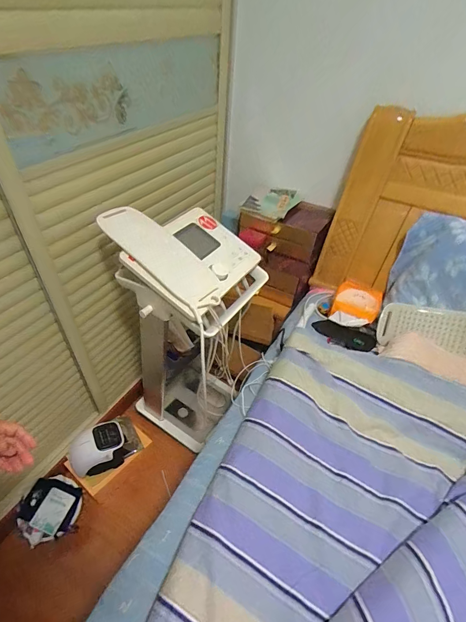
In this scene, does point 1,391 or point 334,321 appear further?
point 334,321

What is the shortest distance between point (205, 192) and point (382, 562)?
1396mm

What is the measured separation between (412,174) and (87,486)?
152.8cm

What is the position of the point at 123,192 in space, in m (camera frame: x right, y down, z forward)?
(-0.352, -0.350, 1.054)

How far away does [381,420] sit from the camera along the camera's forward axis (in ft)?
2.818

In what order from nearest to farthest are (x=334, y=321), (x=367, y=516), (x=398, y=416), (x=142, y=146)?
(x=367, y=516)
(x=398, y=416)
(x=142, y=146)
(x=334, y=321)

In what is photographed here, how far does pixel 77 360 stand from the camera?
109.6 centimetres

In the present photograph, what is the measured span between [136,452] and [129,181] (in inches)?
37.42

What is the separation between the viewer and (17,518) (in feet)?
3.003

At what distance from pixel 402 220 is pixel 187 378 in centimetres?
109.6

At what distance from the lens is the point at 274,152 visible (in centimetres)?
157.7

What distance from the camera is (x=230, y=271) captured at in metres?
0.965

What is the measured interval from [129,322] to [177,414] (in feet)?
1.507

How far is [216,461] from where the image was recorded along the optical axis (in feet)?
2.499

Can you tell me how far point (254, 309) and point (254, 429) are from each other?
62.4cm

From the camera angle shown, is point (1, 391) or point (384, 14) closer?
point (1, 391)

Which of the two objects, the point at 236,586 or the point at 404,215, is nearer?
the point at 236,586

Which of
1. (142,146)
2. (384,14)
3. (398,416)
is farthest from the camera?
(384,14)

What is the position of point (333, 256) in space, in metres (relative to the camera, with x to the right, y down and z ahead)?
(0.373, -0.182, 1.324)

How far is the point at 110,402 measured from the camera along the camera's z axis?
1.308 meters

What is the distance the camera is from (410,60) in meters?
1.473

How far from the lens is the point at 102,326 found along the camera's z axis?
45.81 inches

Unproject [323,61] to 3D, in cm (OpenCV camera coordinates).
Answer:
(32.8, -91.7, 145.7)
